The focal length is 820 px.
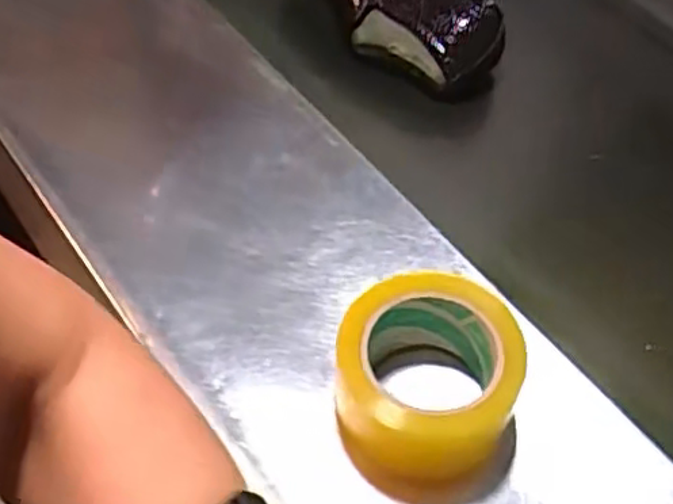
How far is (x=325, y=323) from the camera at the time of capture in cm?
55.6

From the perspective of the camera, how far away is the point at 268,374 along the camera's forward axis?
0.528 metres

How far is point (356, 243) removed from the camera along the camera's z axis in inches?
23.58

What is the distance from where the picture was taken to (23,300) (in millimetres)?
285

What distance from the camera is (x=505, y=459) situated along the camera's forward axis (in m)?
0.500

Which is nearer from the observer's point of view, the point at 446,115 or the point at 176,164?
the point at 176,164

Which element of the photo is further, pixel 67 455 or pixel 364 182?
pixel 364 182

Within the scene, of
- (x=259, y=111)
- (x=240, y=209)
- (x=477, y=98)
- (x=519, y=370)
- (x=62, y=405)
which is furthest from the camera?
(x=477, y=98)

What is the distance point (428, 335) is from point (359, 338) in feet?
0.230

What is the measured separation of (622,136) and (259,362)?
0.502m

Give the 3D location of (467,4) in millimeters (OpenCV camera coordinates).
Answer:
(121, -226, 755)

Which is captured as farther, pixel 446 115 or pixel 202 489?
pixel 446 115

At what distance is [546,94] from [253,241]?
0.392 m

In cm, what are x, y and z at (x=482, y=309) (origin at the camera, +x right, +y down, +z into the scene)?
(8.9, 3.5, 49.4)

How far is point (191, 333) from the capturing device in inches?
21.56

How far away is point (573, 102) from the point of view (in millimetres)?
841

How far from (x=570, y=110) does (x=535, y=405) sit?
0.422 meters

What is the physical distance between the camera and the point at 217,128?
2.234 ft

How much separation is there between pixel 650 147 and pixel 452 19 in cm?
24.8

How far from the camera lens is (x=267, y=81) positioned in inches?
27.31

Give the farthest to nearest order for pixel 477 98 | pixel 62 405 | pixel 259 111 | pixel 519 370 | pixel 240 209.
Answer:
pixel 477 98 > pixel 259 111 > pixel 240 209 > pixel 519 370 > pixel 62 405

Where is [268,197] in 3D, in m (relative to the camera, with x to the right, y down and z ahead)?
(-0.051, -0.041, 0.622)

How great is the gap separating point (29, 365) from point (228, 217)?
34.0 cm
